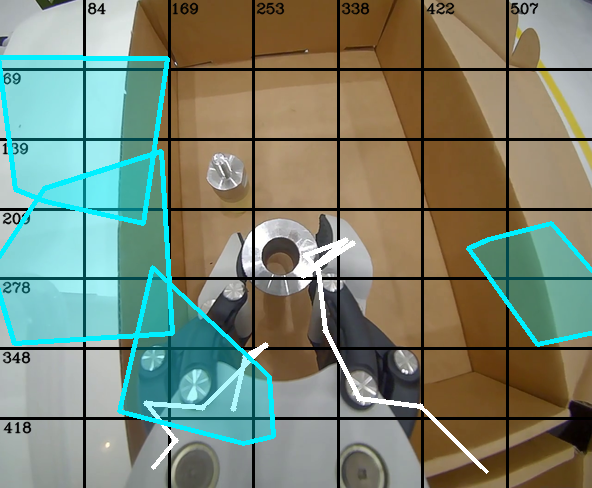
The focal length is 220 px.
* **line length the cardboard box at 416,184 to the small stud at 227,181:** 0.156 m
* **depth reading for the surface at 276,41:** 0.200 m
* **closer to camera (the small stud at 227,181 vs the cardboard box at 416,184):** The small stud
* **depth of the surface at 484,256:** 0.139 m
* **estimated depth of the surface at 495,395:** 0.123 m
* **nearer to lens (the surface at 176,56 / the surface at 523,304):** The surface at 523,304
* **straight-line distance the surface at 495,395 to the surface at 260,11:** 0.328 m
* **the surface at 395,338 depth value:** 0.159 m
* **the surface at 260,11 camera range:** 0.174 m
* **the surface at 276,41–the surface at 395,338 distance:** 0.277 m
